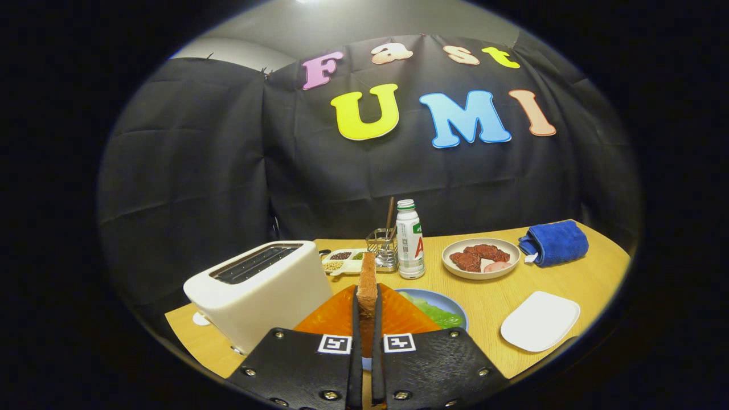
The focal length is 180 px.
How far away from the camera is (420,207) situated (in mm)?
708

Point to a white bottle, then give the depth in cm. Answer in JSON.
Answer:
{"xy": [410, 239], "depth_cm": 38.8}

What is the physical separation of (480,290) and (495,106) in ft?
2.610

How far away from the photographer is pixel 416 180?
69.6cm

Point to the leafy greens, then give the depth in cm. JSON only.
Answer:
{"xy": [438, 313], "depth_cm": 22.5}

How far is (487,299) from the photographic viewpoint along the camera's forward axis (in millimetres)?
260

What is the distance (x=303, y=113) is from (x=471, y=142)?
0.788 meters

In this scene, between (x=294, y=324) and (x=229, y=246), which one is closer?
(x=294, y=324)

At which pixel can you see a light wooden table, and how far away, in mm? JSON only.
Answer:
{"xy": [512, 285], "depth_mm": 267}

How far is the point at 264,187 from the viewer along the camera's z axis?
33.31 inches

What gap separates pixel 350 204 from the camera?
2.540 ft

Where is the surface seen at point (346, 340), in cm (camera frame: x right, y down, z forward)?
(-1.0, 6.8, 6.0)

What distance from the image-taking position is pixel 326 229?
829 millimetres

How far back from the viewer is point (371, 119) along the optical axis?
70.4cm

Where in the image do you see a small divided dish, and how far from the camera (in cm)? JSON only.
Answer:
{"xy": [342, 262], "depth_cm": 51.3}

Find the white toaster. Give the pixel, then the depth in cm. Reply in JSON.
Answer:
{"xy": [259, 287], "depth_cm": 15.6}

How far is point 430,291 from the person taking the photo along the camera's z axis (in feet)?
0.948

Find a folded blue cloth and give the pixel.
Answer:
(555, 243)

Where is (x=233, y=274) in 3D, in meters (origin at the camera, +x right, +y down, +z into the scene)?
(-0.181, 0.101, 0.177)

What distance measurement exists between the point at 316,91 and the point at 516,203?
3.652 feet

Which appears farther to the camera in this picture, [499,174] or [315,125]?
[315,125]

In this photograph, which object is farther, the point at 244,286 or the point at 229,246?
the point at 229,246

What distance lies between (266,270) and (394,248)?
336 millimetres
